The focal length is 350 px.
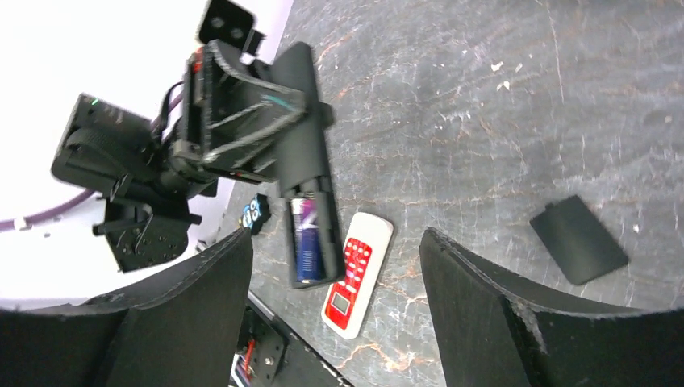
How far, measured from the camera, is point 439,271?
0.121 meters

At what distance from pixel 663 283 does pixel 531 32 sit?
228 millimetres

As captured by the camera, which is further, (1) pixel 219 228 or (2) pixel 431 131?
(1) pixel 219 228

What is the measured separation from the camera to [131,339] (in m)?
0.062

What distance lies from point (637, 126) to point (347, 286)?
0.287 meters

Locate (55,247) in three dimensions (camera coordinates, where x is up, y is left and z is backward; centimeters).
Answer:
(-4.6, 25.1, -30.4)

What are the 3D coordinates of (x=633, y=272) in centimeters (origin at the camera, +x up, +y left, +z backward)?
(-5.0, -19.0, -22.3)

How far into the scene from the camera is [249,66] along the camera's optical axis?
0.925 feet

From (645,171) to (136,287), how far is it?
0.296 m

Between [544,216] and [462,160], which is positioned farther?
[462,160]

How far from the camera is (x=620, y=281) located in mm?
227

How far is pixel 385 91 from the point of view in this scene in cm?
43.9

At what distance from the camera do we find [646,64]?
245mm

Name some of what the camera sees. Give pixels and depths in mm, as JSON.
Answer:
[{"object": "remote", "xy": [305, 154], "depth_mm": 196}, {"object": "black battery cover", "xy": [578, 239], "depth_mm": 245}]

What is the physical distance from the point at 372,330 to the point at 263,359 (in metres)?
0.196

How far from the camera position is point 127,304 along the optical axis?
0.070m

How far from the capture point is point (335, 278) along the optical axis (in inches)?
6.80

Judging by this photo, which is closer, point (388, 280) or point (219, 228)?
point (388, 280)
